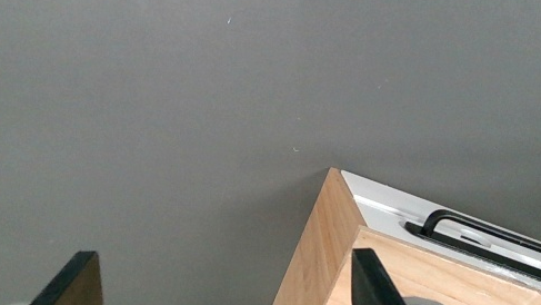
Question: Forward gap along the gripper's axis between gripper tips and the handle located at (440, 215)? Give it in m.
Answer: 0.296 m.

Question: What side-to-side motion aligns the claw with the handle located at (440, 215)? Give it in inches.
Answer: Right 8.3 in.

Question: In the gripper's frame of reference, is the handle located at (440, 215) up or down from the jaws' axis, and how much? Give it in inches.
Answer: Down 2.9 in.

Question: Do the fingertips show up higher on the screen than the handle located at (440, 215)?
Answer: No.

